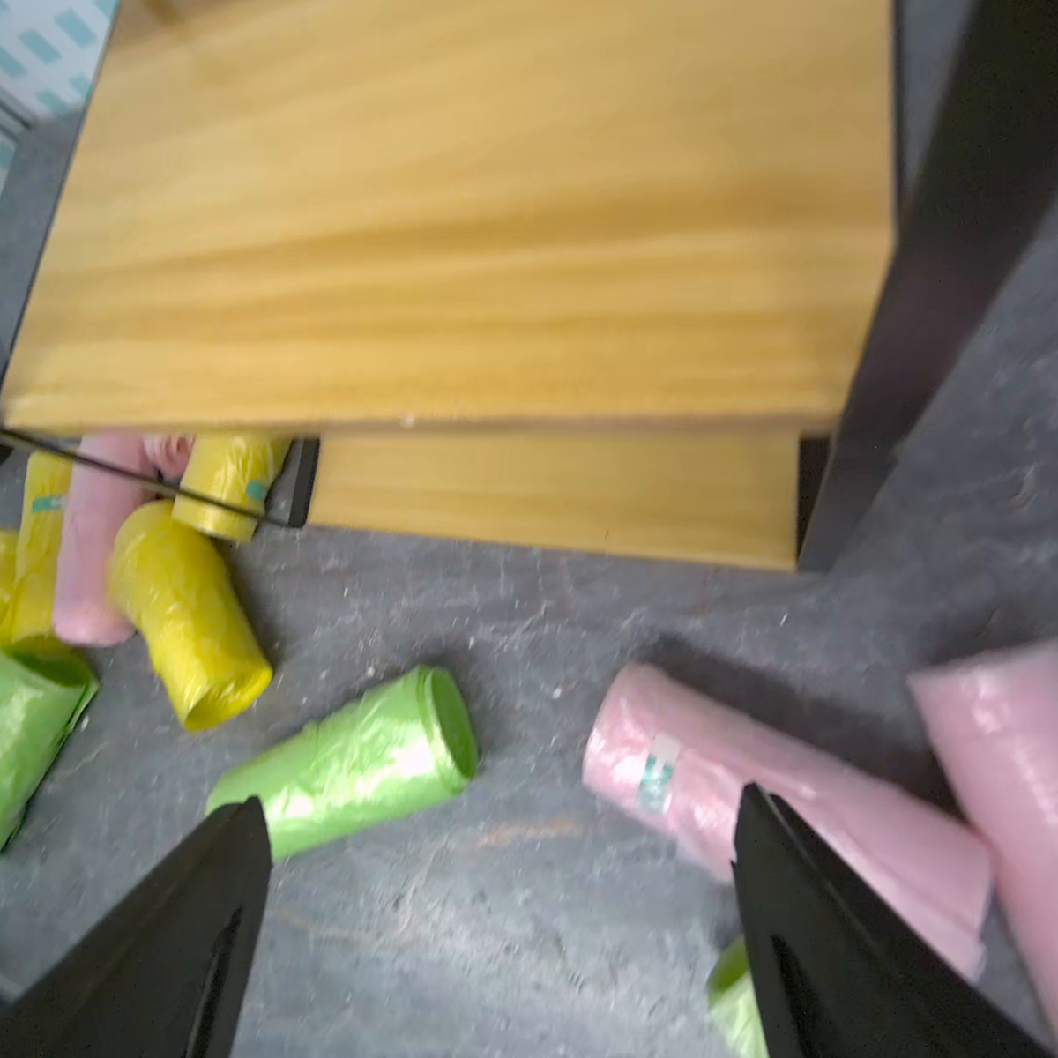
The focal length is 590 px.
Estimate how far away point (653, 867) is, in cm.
26.1
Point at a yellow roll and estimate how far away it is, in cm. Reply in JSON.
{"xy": [173, 592], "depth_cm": 35.6}
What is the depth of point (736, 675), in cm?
26.5
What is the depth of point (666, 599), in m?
0.285
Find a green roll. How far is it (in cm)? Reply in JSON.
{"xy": [378, 762], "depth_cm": 27.9}
